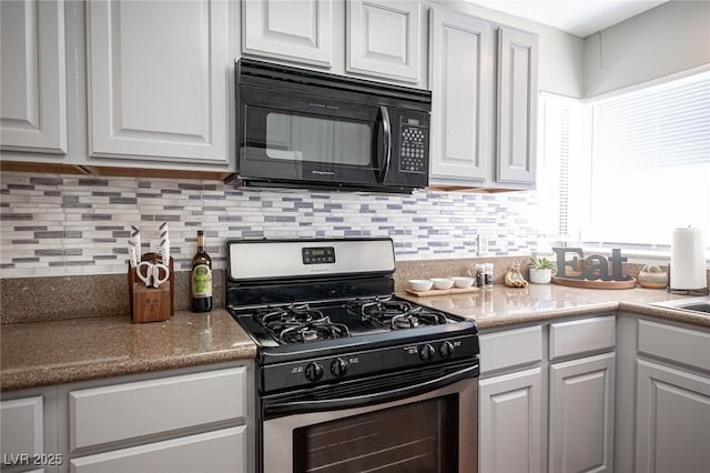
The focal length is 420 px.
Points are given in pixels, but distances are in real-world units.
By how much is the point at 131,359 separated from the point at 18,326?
25.8 inches

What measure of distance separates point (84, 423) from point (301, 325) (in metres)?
0.66

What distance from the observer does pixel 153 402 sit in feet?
3.73

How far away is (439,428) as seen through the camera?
1557 mm

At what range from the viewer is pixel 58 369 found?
3.45ft

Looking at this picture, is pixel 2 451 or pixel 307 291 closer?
pixel 2 451

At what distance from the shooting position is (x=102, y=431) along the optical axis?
109cm

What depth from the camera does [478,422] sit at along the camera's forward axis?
1.62 m

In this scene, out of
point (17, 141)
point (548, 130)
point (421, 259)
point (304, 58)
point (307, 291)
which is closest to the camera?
point (17, 141)

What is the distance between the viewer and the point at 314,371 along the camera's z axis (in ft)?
4.14

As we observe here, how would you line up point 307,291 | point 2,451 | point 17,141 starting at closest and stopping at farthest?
point 2,451 < point 17,141 < point 307,291

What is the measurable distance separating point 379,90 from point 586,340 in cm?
142

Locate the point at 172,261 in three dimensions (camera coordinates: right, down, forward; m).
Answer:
(-0.72, 0.10, 1.67)

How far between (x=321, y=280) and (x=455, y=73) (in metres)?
1.15

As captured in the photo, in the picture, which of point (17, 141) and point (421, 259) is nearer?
point (17, 141)

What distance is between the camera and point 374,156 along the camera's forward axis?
1.74 metres

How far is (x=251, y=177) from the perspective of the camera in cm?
152

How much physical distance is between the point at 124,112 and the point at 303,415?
1.12 m

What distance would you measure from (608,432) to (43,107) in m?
2.60

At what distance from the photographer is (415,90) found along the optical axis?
6.00 ft

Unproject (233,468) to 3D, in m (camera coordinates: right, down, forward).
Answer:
(-0.35, 0.68, 1.23)

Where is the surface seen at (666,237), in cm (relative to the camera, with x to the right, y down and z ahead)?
(180, 0, 243)

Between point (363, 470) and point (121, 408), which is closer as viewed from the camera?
point (121, 408)
